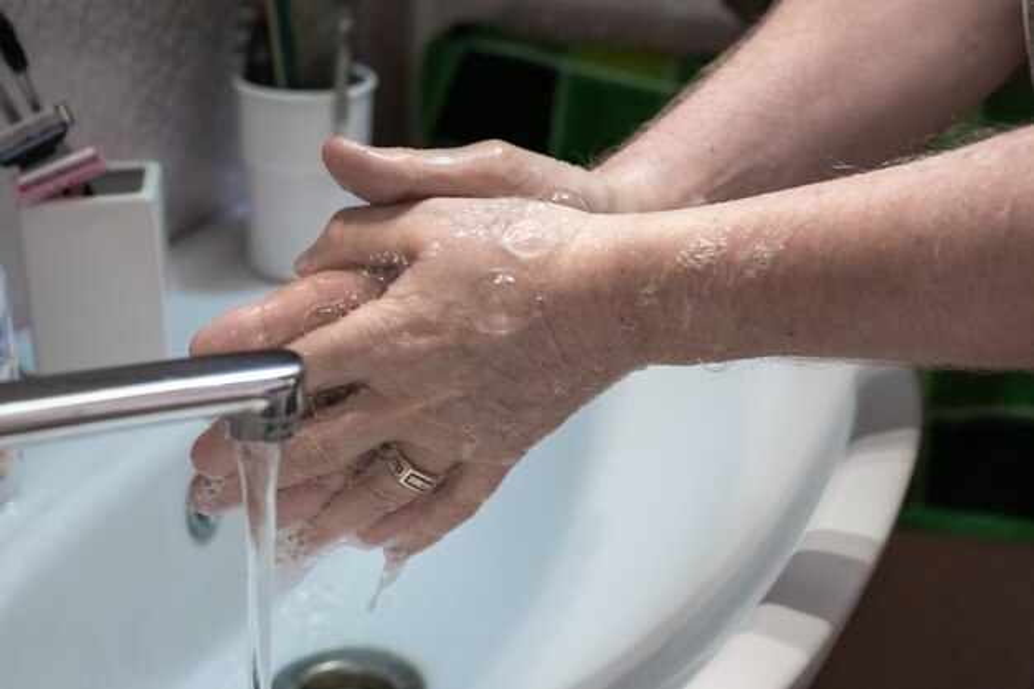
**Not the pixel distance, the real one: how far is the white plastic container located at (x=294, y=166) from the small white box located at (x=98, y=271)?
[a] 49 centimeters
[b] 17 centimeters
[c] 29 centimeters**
b

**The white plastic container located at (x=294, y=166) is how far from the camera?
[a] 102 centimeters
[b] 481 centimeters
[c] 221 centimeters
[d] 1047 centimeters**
a

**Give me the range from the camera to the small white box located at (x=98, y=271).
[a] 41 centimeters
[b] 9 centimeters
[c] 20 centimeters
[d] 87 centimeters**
d

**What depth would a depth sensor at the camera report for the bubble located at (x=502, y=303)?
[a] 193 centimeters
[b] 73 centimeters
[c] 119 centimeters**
b

